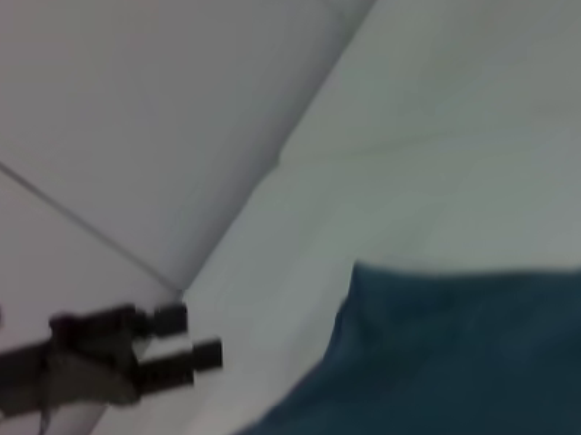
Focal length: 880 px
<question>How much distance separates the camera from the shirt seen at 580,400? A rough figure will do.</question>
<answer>About 0.43 meters.</answer>
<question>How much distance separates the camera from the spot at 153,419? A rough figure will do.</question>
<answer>About 0.83 meters.</answer>
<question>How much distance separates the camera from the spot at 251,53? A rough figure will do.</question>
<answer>About 1.04 meters.</answer>
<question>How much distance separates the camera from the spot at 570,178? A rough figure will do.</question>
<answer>About 0.55 meters.</answer>
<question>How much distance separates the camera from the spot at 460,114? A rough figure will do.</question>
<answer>About 0.73 meters.</answer>
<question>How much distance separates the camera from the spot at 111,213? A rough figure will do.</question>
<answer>About 0.98 meters.</answer>
